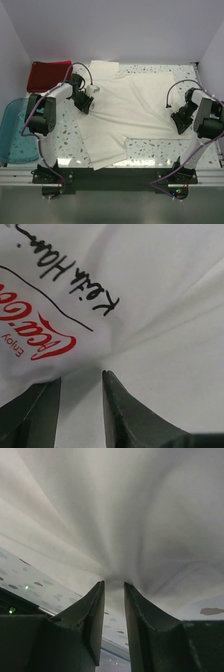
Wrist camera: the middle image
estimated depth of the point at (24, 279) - 5 in
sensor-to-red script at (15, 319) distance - 5 in
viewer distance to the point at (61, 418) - 7 in
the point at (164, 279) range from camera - 6 in
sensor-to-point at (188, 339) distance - 7 in
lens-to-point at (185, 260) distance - 5 in
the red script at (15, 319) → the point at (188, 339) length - 4 in
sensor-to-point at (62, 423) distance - 7 in
